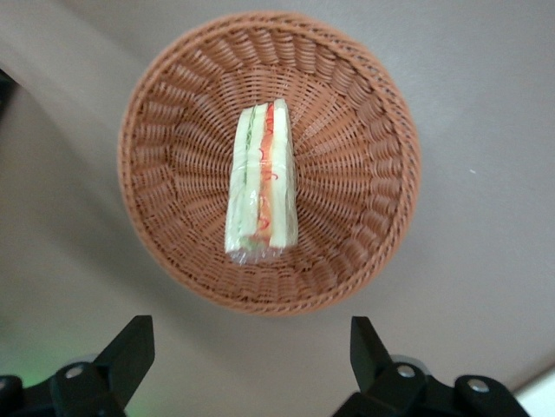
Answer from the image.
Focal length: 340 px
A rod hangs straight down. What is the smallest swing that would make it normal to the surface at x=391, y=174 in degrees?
About 64 deg
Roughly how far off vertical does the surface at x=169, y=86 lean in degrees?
About 34 deg
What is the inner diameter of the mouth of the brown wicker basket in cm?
About 27.3 centimetres
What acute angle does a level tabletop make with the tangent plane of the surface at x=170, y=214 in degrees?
About 56 deg
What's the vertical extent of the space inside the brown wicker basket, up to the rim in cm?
About 4.1 centimetres
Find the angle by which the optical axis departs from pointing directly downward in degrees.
About 18 deg
